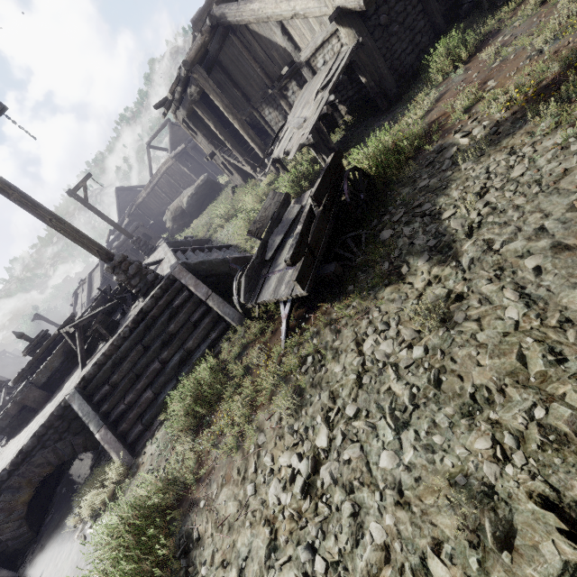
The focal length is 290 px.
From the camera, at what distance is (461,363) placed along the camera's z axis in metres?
2.68

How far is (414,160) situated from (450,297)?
3.55m

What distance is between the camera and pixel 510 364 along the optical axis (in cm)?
240

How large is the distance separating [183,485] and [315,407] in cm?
259

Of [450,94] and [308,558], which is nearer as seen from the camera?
[308,558]

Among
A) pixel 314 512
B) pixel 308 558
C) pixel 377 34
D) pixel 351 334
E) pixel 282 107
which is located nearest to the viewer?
pixel 308 558

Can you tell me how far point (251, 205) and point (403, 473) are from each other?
36.1 ft

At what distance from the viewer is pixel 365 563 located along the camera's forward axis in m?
2.26

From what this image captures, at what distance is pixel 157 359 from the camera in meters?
6.65

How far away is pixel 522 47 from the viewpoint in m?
5.38

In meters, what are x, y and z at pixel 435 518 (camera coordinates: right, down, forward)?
(1.08, 1.70, 2.13)

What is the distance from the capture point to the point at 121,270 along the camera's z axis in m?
7.20

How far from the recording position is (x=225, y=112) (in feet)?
37.5

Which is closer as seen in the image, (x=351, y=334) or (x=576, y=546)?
(x=576, y=546)

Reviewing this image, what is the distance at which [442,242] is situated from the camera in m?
3.77

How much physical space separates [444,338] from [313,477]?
1972 millimetres

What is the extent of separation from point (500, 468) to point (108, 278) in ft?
99.6

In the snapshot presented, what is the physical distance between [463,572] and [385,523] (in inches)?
22.8

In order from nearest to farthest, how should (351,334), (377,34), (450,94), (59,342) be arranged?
1. (351,334)
2. (450,94)
3. (377,34)
4. (59,342)

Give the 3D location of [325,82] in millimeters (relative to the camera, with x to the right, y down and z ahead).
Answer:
(1015, -5729, 8023)

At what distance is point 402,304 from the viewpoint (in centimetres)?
359

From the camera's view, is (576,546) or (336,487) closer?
(576,546)

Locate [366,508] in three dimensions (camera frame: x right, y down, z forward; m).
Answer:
(0.67, 1.89, 2.49)
